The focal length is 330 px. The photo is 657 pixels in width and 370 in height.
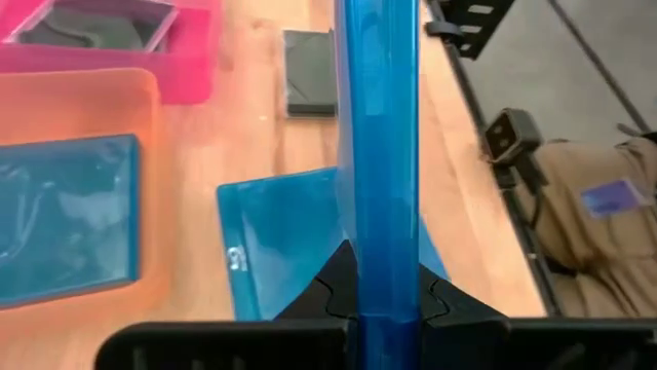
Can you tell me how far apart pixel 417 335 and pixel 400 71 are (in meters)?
0.049

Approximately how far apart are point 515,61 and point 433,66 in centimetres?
180.9

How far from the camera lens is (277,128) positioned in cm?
34.5

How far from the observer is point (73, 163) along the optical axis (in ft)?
0.907

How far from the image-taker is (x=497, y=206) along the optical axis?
33.6 cm

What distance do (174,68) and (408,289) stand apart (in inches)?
12.42

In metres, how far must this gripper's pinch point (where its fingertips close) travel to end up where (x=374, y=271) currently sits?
0.047

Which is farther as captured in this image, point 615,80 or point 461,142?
point 615,80

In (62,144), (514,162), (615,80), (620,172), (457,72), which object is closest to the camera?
(62,144)

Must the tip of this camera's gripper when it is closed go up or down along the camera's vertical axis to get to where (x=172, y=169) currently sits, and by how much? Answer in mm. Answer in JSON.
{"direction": "up", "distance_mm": 36}

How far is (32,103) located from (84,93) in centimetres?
4.1

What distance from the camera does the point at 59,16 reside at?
1.189ft

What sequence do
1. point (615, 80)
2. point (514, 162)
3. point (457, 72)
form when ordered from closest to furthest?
point (514, 162) < point (457, 72) < point (615, 80)

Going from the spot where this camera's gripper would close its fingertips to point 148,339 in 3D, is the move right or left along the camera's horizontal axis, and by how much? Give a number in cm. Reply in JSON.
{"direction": "left", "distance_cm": 3.0}

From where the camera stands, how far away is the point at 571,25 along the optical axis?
7.146ft

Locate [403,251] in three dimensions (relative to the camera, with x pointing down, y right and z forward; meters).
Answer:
(0.012, 0.014, 0.062)

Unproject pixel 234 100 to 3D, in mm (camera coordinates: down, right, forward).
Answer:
(-94, -104, 355)

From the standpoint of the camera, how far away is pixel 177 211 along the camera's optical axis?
0.926ft

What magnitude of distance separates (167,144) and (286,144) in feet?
0.368

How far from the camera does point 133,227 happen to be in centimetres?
26.1

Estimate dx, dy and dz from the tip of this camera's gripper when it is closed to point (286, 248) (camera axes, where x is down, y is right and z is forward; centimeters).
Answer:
(3.0, -4.6, 16.2)

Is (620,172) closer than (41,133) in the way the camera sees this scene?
No

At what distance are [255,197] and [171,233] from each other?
7.3cm

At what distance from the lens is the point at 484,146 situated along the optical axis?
1.200 feet

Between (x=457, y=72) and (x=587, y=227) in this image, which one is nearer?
(x=457, y=72)

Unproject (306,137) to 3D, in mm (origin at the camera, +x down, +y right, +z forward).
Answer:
(-52, -26, 345)

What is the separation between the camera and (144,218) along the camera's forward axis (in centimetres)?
27.4
